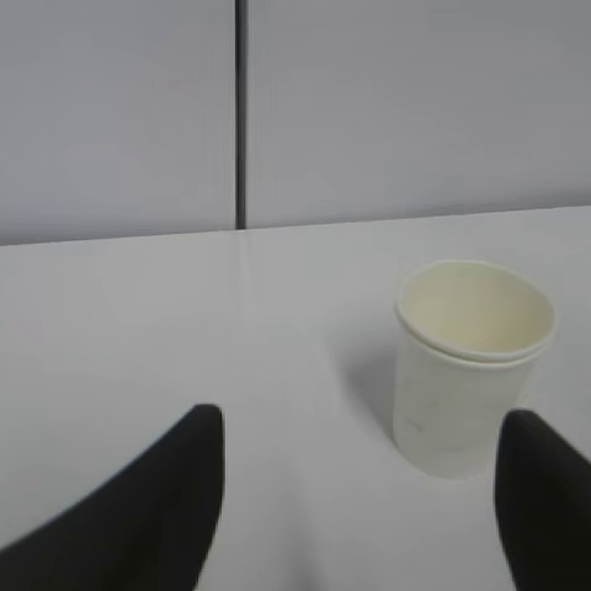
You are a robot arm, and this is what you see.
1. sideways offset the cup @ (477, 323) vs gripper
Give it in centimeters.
Right by 5.7 centimeters
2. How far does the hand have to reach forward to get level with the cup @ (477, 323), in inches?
6.7 inches
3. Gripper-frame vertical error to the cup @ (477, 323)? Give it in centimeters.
Down by 5.7 centimeters
